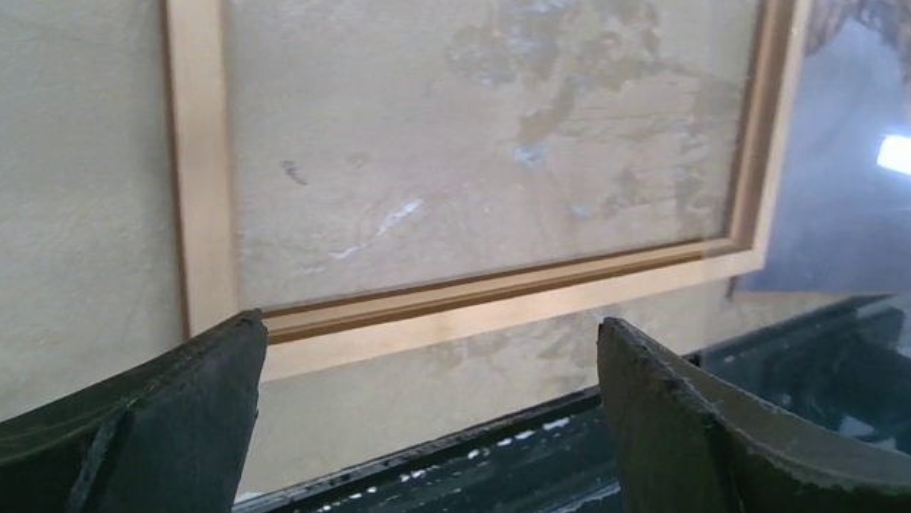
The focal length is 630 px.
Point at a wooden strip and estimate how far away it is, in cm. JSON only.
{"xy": [196, 209], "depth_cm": 21.1}
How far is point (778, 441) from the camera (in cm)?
7.7
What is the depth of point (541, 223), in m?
0.311
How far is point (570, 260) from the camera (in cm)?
33.0
